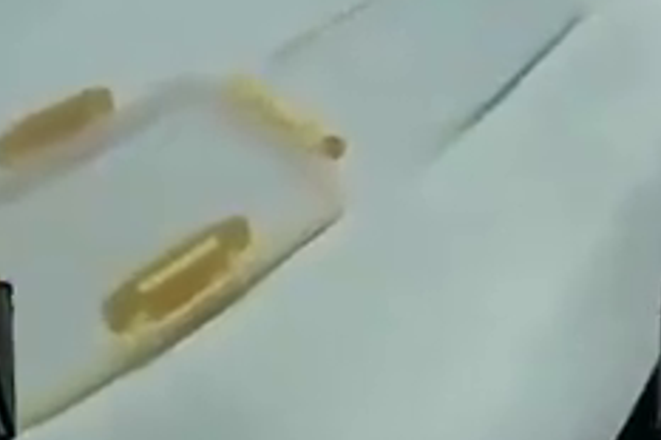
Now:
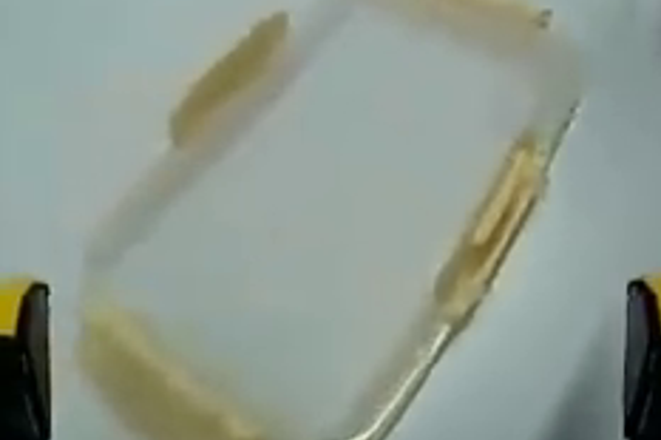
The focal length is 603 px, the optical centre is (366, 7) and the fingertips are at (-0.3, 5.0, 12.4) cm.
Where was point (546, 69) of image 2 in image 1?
[317, 189]
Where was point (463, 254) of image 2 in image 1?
[129, 293]
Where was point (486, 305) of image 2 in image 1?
[166, 358]
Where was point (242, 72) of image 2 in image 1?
[62, 127]
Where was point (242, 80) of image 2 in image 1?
[62, 134]
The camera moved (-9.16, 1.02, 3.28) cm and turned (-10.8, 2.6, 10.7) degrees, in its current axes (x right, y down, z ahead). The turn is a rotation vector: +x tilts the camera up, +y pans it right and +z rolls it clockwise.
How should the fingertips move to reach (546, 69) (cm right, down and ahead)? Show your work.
Match in image 1: (317, 189)
Lens distortion: small
Without the rotation = (317, 189) rotated by (10.8, -2.6, -10.7) degrees = (315, 79)
Parallax in x = 315 - 546 = -231 px
Pixels from centre = 315 - 366 = -51 px
Depth = (focal length * move right - pixels from centre * move ahead) / parallax = (603 * (-9.16) - (-51) * 3.28) / (-231) = (-5523.48 - (-167.28)) / (-231) = -5356.2 / (-231) = 23.2 cm
Right of the camera ~ 7.2 cm
Down from the camera ~ 2.5 cm
From the fingertips = (right, down, depth) - fingertips = (7.2, 2.5, 23.2) - (-0.3, 5.0, 12.4) = (7.5, -2.5, 10.8) cm
Would the fingertips close on that exact spot? no
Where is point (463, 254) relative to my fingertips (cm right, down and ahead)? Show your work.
Match in image 1: (129, 293)
Lens distortion: too large to triangulate
Depth by eye ~ 14.1 cm
Right of the camera ~ 2.5 cm
Down from the camera ~ 6.2 cm
From the fingertips = (right, down, depth) - fingertips = (2.5, 6.2, 14.1) - (-0.3, 5.0, 12.4) = (2.8, 1.2, 1.7) cm
Would the fingertips close on that exact spot? no
